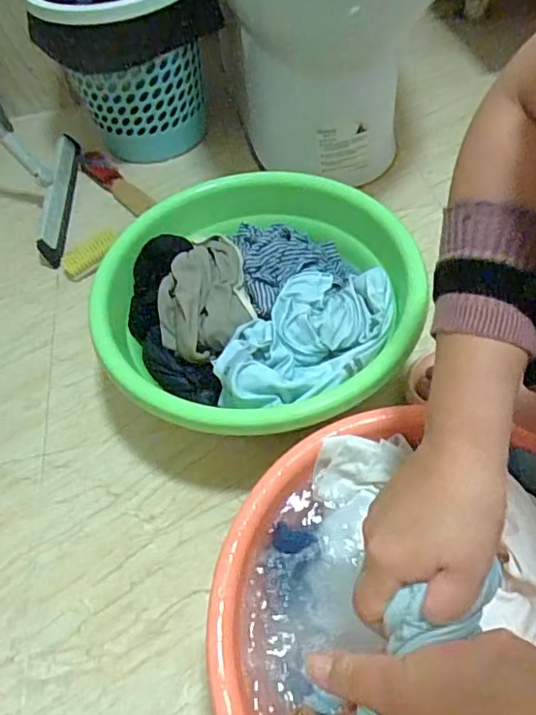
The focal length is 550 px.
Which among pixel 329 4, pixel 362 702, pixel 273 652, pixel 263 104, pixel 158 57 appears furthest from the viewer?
pixel 263 104

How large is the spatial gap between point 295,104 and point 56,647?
30.39 inches

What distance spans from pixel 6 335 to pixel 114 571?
14.43 inches

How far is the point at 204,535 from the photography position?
0.579 meters

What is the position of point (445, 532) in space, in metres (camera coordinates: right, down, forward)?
(0.098, 0.096, 0.308)

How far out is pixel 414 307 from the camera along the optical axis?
0.574m

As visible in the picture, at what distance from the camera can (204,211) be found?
0.695 m

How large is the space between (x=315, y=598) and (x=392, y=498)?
0.161 metres

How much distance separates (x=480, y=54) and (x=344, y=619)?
1.050 metres

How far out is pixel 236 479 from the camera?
1.998 ft

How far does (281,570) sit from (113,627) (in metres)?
0.193

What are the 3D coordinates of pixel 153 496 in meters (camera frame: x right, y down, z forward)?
(-0.124, 0.150, 0.607)

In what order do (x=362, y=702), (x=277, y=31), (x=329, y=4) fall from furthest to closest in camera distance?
(x=277, y=31) → (x=329, y=4) → (x=362, y=702)

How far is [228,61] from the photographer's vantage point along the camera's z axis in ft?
2.749

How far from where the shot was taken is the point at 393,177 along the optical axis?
2.824ft

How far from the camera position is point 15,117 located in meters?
1.017

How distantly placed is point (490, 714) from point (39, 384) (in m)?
0.601

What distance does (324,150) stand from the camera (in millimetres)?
804

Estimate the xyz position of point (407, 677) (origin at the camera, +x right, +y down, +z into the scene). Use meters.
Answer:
(0.072, 0.164, 0.290)

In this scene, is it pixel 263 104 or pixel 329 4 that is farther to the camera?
pixel 263 104

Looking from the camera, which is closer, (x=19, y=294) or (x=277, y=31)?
(x=277, y=31)

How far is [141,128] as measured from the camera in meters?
0.870

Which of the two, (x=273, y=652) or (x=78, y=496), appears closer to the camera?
(x=273, y=652)
